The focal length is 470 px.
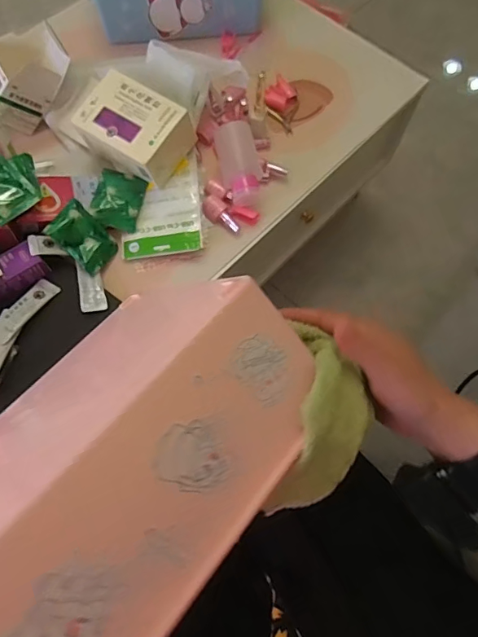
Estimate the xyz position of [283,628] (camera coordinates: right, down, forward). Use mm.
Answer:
(39, 271, 411)

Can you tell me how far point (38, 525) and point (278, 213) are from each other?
60.3 cm

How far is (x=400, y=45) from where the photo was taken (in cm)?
154.3

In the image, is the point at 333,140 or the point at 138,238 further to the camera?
the point at 333,140

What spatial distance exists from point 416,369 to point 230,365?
0.142m

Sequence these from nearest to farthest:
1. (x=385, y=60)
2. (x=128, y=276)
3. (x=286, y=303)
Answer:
1. (x=128, y=276)
2. (x=385, y=60)
3. (x=286, y=303)

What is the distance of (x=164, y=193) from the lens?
2.317ft

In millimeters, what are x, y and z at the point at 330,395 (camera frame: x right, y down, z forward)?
(61, 52, 316)

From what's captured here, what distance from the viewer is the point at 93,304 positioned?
2.097ft

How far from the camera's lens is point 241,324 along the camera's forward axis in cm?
30.1

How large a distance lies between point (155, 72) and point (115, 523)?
0.695 metres

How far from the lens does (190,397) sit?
278 millimetres

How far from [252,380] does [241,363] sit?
0.014 m

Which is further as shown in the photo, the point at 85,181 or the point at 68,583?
the point at 85,181

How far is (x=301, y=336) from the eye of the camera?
0.355 m

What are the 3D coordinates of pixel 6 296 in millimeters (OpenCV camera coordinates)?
(-314, -30, 628)

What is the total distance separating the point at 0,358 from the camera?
590 mm

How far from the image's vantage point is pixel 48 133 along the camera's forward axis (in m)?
0.768

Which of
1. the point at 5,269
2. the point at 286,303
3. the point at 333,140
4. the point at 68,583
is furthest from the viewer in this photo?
the point at 286,303

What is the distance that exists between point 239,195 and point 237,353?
44.2 cm

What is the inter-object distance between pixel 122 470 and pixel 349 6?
1.973 m

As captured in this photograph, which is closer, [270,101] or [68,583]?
[68,583]

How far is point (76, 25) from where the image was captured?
817 mm
